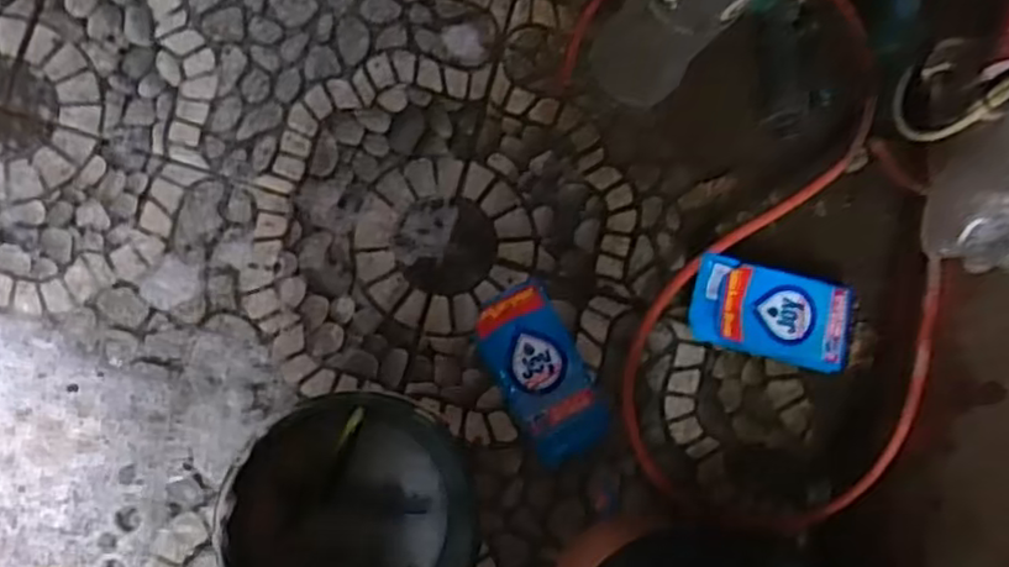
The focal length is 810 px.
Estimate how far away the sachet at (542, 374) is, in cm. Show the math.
Opposite edges: (500, 296), (583, 454)
Real size ~ 16.0 cm
Size in pixels = sqrt((583 - 500)**2 + (454 - 296)**2) = 178 px
Depth = focal length * real size / size in pixels = 810 * 16.0 / 178 = 72.8 cm
